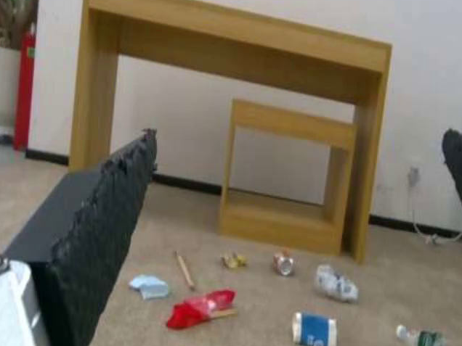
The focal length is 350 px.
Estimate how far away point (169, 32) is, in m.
1.77
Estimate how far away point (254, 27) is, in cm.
150.1
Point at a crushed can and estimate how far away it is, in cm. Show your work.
Location: (314, 331)
Opposite edges: (292, 327), (336, 335)
Size in the image = √((336 - 292)² + (335 - 327)²) = 45 px
Actual size ≈ 12.3 cm
Distance from the camera = focal length · actual size / size in the image = 350 · 12.3 / 45 = 95.7 cm
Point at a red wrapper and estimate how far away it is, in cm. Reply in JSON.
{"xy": [193, 311], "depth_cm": 94.5}
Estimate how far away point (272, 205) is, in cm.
179.4
